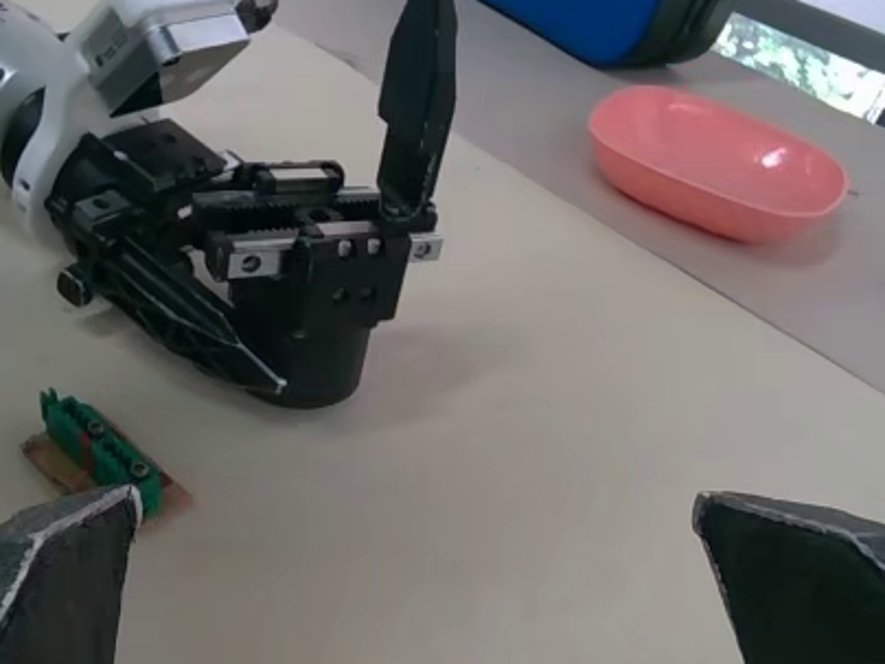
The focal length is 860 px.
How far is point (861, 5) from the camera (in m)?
0.836
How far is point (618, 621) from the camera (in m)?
0.252
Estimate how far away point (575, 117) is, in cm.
56.1
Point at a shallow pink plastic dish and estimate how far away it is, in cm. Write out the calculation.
Pixel: (726, 172)
Edges: (591, 121), (831, 211)
Apparent span = √((831 - 591)² + (211 - 121)²) = 256 px
True span ≈ 14.1 cm
Distance = focal length × true span / apparent span = 860 × 14.1 / 256 = 47.4 cm
